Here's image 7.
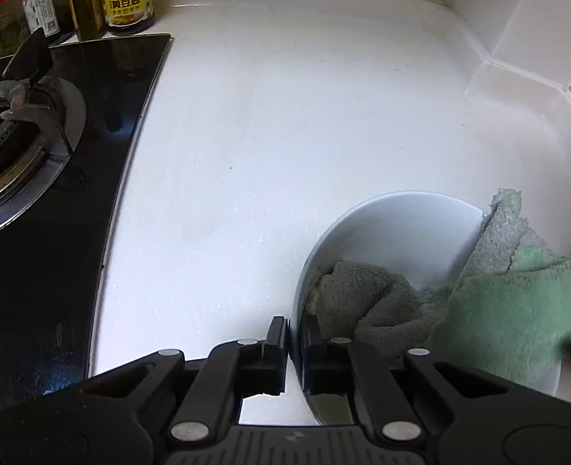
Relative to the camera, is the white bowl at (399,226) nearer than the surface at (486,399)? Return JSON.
{"value": false}
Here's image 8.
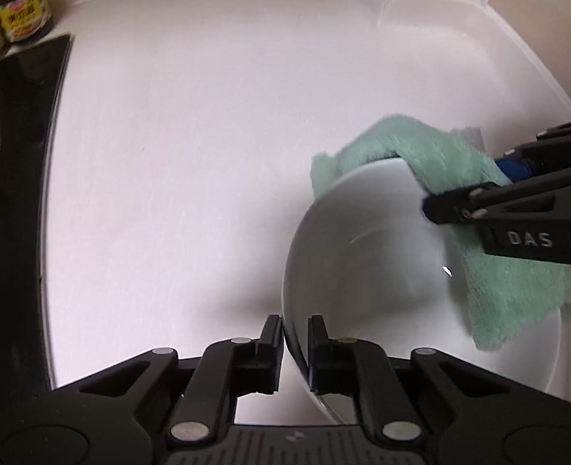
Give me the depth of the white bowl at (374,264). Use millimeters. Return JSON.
{"value_mm": 171}
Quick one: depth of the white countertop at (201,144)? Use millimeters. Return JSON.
{"value_mm": 270}
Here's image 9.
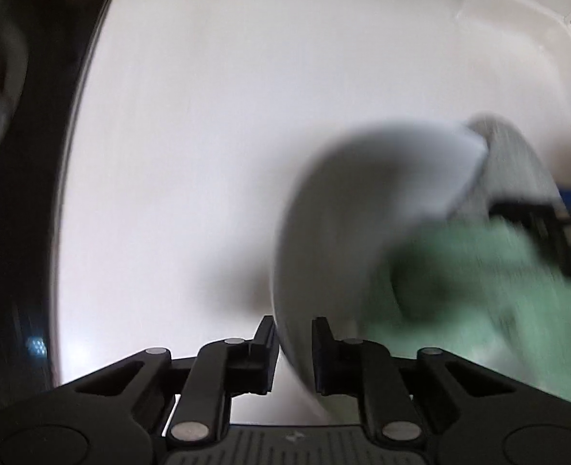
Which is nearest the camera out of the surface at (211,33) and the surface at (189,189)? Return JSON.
{"value": "surface at (189,189)"}
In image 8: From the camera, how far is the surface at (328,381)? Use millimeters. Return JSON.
{"value_mm": 96}
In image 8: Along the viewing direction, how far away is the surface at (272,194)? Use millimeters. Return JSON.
{"value_mm": 258}
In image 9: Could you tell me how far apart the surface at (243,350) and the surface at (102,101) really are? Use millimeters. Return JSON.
{"value_mm": 214}
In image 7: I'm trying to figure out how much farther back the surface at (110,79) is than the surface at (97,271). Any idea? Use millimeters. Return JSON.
{"value_mm": 98}
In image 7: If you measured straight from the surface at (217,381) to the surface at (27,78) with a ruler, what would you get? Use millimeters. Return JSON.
{"value_mm": 377}
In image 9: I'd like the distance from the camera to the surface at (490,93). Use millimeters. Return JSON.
{"value_mm": 303}
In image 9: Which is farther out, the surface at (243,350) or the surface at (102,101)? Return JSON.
{"value": "surface at (102,101)"}
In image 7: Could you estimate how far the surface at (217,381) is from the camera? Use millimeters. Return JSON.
{"value_mm": 78}
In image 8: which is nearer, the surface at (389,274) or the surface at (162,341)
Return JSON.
{"value": "surface at (389,274)"}
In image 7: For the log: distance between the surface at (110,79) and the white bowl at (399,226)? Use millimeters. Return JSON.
{"value_mm": 319}
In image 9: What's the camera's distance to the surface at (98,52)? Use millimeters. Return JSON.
{"value_mm": 236}
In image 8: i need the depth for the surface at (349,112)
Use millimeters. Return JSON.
{"value_mm": 305}
